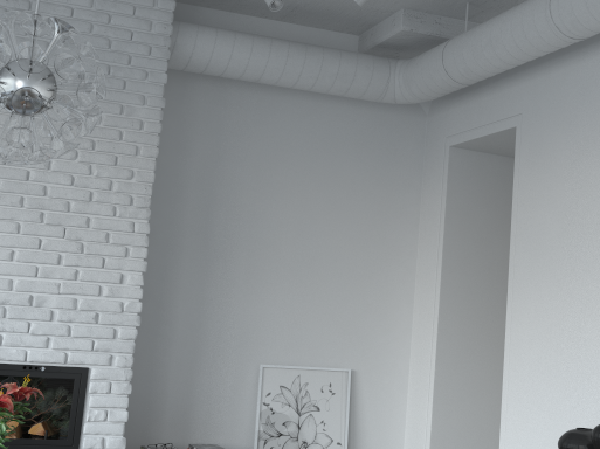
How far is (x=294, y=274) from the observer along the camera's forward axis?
7.13 m

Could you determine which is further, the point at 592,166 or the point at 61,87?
the point at 592,166

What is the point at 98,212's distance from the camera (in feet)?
20.2

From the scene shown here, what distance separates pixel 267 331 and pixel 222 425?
2.15ft

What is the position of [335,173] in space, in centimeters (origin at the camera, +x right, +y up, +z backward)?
(25, 36, -725)

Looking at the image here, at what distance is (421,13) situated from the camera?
21.8ft

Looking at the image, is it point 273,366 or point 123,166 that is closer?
point 123,166

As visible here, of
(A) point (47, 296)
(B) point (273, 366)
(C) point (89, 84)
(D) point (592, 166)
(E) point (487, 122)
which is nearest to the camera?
(C) point (89, 84)

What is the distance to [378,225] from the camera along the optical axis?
7331 mm

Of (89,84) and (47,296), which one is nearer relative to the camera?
(89,84)

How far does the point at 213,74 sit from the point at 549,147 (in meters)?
2.22

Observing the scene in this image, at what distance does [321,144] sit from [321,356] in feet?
4.75

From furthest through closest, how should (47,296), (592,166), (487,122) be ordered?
1. (487,122)
2. (47,296)
3. (592,166)

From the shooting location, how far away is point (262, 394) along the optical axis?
22.9ft

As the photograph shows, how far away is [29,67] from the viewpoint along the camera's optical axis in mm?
3608

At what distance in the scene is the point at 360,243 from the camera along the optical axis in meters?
7.28

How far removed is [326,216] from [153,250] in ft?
3.93

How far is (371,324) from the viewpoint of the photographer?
23.9 feet

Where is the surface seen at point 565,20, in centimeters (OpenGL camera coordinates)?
(131, 101, -497)

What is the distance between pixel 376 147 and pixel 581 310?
2.45 m

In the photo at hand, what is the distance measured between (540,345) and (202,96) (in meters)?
2.82

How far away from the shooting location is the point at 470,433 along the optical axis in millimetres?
7013

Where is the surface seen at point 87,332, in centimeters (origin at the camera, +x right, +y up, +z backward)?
(-119, -60, -612)
